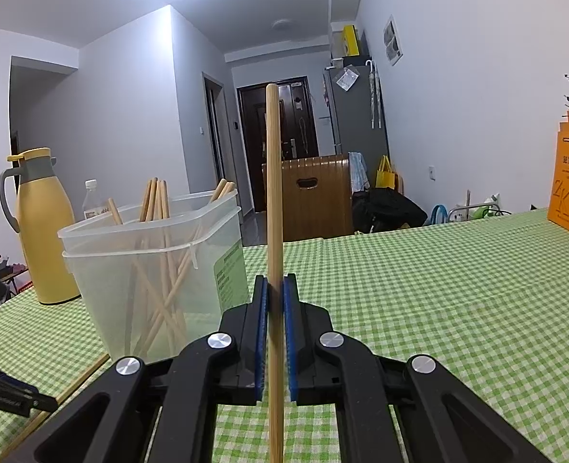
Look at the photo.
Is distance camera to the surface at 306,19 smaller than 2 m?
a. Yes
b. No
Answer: b
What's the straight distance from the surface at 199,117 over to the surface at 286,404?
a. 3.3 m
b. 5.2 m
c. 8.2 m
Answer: a
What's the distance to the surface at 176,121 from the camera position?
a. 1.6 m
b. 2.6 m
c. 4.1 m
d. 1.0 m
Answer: b
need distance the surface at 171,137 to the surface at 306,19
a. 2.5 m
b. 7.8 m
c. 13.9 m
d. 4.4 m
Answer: a
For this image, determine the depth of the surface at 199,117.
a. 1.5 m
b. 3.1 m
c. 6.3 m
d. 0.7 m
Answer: b
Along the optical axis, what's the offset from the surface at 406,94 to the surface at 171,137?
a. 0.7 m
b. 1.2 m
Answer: a
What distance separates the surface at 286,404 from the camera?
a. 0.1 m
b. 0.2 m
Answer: b
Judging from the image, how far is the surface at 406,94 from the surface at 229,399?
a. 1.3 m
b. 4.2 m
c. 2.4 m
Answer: c
